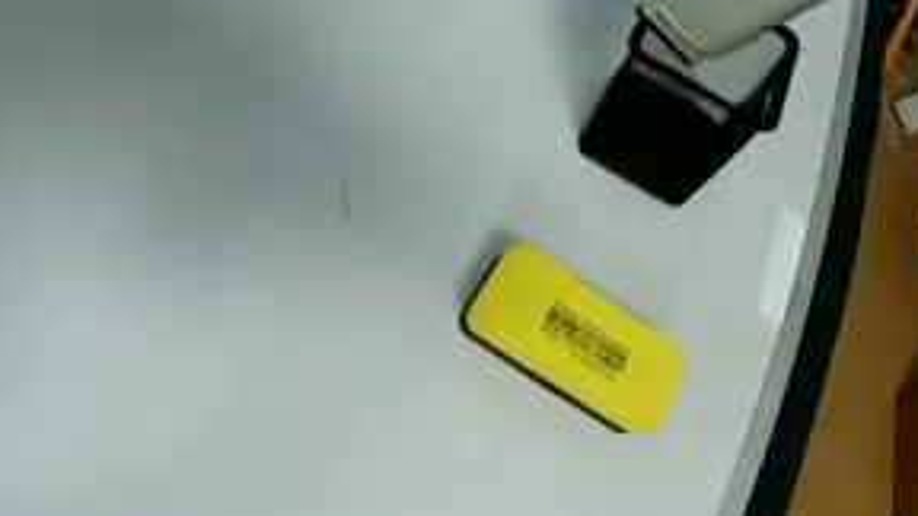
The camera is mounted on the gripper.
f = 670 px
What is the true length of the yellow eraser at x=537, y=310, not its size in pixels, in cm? 11.1 centimetres
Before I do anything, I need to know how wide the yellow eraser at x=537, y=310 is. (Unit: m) 0.053 metres
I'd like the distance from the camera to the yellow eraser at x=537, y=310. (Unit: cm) 31.7 centimetres
